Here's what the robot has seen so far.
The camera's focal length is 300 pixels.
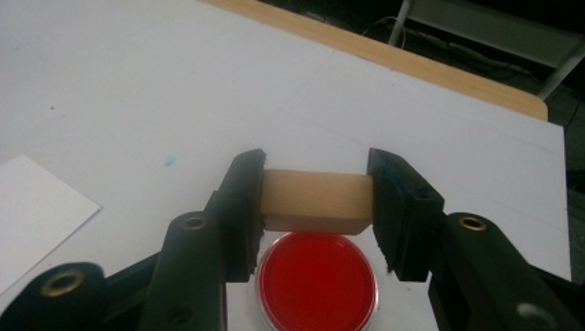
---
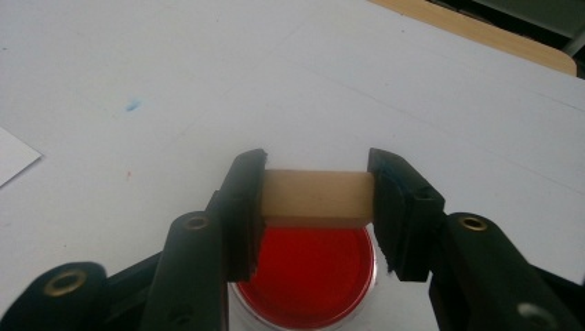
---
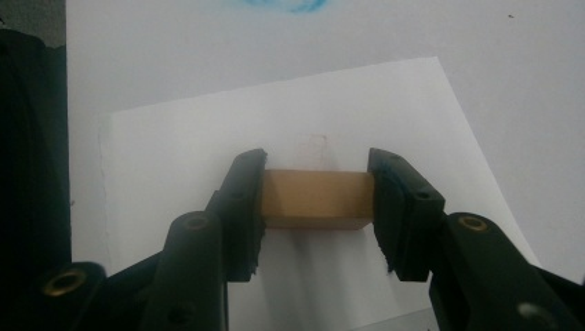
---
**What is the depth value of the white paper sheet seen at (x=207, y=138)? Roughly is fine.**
12 centimetres

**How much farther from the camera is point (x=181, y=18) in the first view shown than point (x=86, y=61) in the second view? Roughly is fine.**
19 centimetres

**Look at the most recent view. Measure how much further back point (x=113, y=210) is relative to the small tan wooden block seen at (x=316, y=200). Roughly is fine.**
3 centimetres

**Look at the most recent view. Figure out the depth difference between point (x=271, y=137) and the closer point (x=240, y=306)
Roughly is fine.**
2 centimetres

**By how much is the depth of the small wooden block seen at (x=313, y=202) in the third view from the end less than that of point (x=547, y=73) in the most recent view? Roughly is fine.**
5 centimetres

